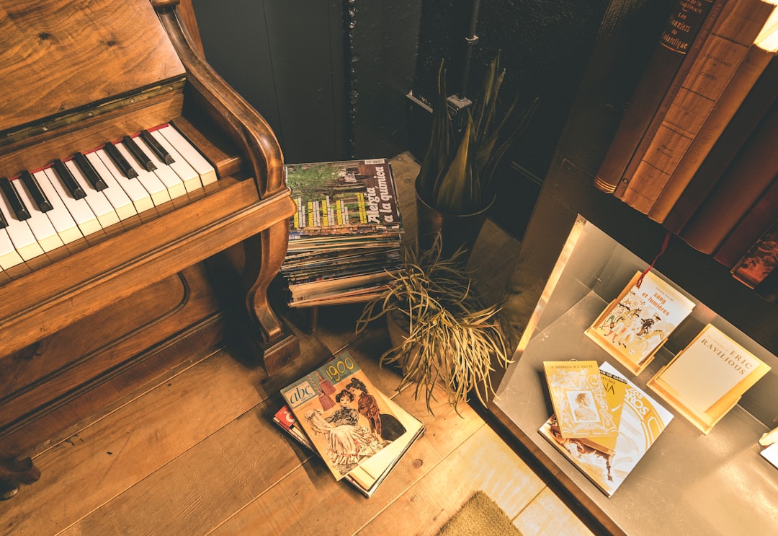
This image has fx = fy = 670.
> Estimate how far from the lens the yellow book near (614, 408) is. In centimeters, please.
154.8cm
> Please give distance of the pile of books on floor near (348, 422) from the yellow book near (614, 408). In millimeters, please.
619mm
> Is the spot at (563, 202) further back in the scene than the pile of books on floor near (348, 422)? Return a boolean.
false
